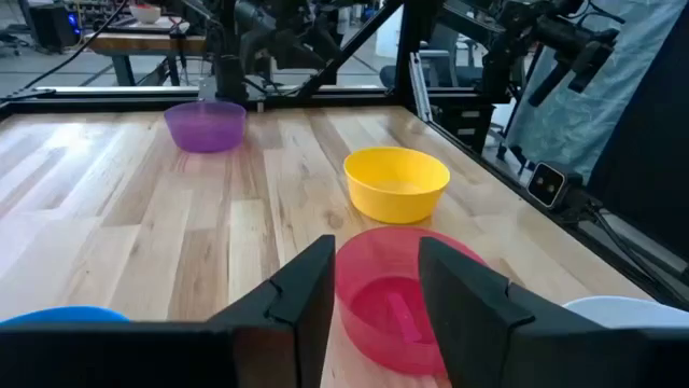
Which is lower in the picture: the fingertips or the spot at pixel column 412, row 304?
the spot at pixel column 412, row 304
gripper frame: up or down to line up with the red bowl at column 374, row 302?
down
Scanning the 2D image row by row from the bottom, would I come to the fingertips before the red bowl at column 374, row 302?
no
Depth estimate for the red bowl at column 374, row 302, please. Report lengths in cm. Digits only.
29.2
